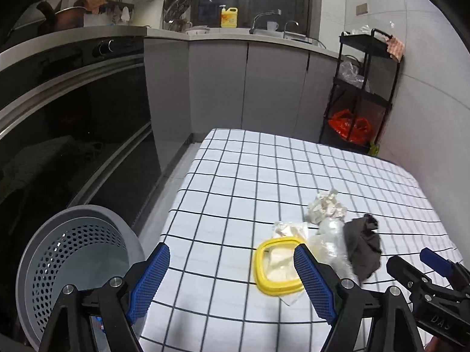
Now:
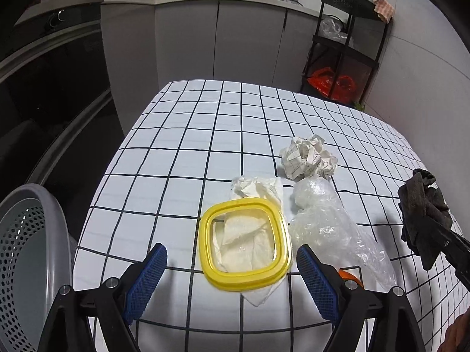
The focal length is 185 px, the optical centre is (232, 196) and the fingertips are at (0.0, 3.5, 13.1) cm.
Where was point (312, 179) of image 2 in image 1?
[327, 219]
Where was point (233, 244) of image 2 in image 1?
[276, 266]
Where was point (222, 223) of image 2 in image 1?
[268, 252]
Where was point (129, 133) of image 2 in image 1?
[187, 175]
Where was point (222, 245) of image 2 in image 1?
[269, 266]
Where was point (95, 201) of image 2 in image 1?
[167, 230]
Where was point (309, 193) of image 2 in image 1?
[323, 227]
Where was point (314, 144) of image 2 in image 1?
[331, 198]
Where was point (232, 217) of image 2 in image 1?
[275, 249]
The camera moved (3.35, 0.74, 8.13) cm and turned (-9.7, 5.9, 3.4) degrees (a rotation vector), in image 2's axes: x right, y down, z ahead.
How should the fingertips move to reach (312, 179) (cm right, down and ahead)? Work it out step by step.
In image 1: (327, 219)
Lens distortion: too large to triangulate
Estimated depth ≈ 15.7 cm
Right of the camera ≈ 7.3 cm
Down from the camera ≈ -1.5 cm
From the fingertips = (right, down, depth) − fingertips = (7.3, -1.5, 15.7) − (0.0, 3.5, 13.1) = (7.3, -5.0, 2.6) cm
Would the fingertips close on that exact spot? no
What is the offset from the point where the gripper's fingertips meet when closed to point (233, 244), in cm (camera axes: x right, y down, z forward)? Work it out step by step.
In image 1: (276, 266)
Lens distortion: too large to triangulate
Estimated depth ≈ 13.7 cm
Right of the camera = (x − centre x) × depth / focal length = (233 − 232) × 13.7 / 185 = 0.1 cm
Down from the camera = (y − centre y) × depth / focal length = (244 − 196) × 13.7 / 185 = 3.6 cm
From the fingertips = (right, down, depth) − fingertips = (0.1, 3.6, 13.7) − (0.0, 3.5, 13.1) = (0.1, 0.1, 0.6) cm
Would the fingertips close on that exact spot? maybe
